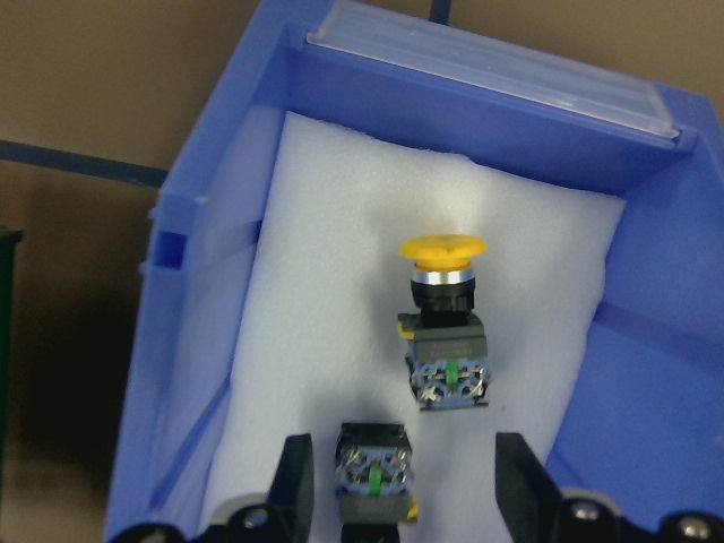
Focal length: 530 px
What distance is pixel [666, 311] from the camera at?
235 millimetres.
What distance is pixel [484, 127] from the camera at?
241 millimetres.
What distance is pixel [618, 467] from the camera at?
245 millimetres.
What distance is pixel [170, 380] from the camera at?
165 millimetres.
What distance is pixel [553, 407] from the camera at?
285 millimetres.
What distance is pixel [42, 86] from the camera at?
286 millimetres.
